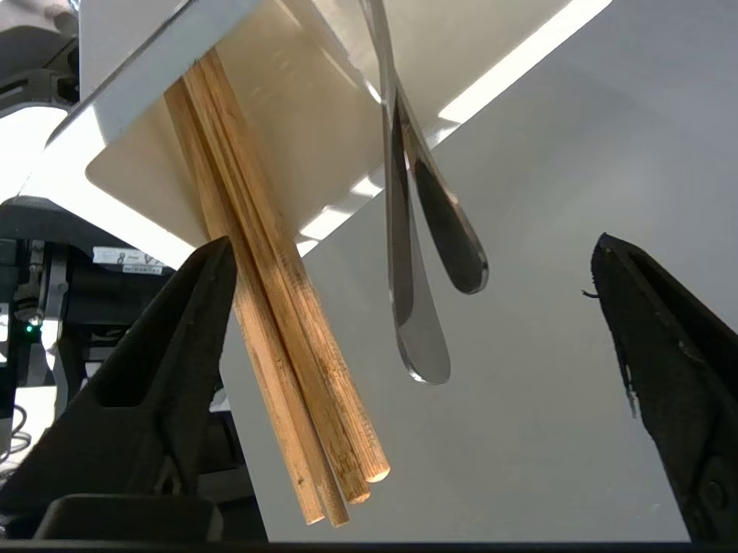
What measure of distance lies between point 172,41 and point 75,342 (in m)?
0.625

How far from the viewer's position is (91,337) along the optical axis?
2.139ft

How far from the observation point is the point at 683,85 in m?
0.411

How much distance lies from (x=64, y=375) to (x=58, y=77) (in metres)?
0.359

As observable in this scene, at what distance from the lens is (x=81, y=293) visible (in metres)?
0.598

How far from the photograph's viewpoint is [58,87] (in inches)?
17.33

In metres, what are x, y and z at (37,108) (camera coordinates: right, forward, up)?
(-0.276, 0.413, 0.140)

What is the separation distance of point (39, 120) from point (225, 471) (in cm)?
33.6

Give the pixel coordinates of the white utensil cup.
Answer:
(133,147)

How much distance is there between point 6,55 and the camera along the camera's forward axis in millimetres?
585

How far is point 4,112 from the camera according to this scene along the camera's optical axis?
1.331 feet

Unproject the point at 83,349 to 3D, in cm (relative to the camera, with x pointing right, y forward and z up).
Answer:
(-37.4, 64.6, -9.5)

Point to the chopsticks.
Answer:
(279, 307)

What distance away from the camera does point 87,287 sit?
598mm

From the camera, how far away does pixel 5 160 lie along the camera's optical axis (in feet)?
1.406
